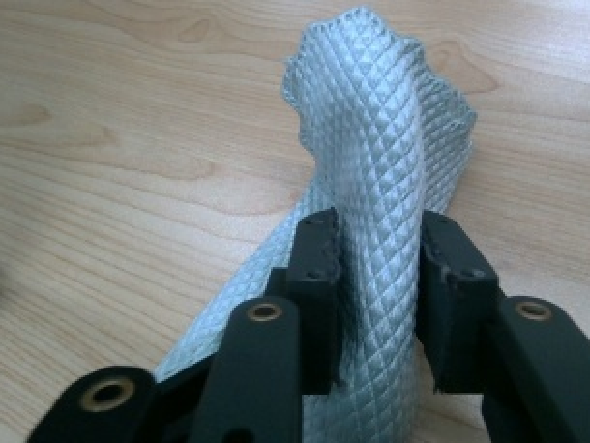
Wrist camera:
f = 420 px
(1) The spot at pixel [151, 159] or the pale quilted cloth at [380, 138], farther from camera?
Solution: The spot at pixel [151, 159].
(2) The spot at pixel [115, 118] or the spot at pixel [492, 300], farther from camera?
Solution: The spot at pixel [115, 118].
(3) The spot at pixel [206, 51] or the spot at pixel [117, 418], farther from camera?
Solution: The spot at pixel [206, 51].
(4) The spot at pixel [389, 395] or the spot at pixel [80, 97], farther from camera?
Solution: The spot at pixel [80, 97].
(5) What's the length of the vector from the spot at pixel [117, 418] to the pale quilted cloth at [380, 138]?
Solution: 60 millimetres.
